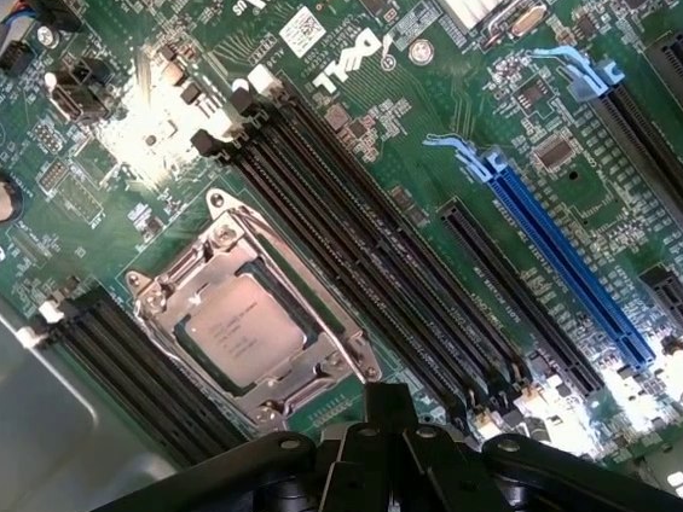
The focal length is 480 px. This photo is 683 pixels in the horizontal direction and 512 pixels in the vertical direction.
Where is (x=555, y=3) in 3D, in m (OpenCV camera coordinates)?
(0.067, -0.079, 0.148)

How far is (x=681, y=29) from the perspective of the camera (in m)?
0.14

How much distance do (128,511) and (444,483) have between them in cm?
5.4

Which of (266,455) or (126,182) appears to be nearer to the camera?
(266,455)

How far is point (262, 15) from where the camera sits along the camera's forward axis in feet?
0.54

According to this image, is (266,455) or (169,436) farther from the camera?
(169,436)

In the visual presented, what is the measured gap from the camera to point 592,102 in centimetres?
15.0

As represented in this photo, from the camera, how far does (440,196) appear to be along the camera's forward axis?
173mm

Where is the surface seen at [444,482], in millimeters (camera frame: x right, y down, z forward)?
(18, 40, 83)

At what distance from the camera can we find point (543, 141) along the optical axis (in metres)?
0.16

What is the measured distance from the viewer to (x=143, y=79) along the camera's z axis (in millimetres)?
180

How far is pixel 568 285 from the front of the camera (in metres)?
0.17

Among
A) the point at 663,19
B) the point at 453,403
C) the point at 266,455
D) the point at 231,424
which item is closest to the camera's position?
the point at 266,455

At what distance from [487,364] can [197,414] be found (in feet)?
0.43

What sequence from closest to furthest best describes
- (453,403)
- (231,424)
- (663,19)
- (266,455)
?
(266,455)
(663,19)
(453,403)
(231,424)

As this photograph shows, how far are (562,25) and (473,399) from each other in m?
0.14

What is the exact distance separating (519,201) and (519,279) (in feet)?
0.10

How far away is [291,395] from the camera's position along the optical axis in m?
0.20

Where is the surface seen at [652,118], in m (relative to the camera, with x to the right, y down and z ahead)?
(0.100, -0.044, 0.151)

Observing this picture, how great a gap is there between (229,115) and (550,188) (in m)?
0.11

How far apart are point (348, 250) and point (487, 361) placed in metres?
0.07

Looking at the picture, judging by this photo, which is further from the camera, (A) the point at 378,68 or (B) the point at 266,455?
(A) the point at 378,68

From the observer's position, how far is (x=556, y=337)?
170 mm
